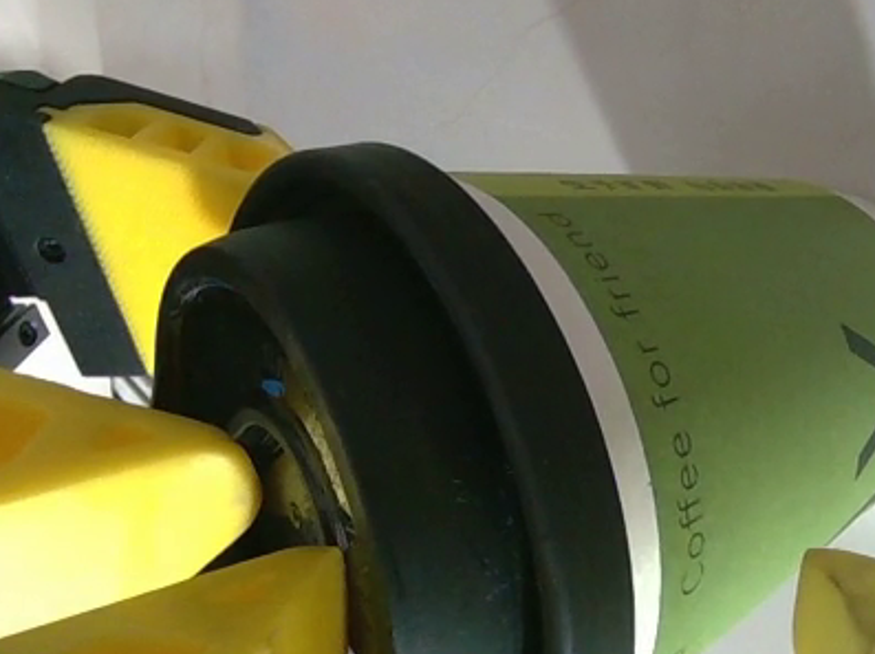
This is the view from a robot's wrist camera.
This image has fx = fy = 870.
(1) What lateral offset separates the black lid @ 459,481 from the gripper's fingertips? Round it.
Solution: Left 1 centimeter.
